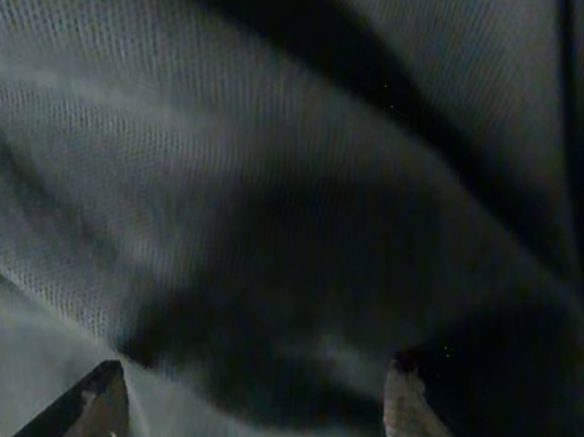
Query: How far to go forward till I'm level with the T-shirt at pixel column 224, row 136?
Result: About 0.9 centimetres along the axis.
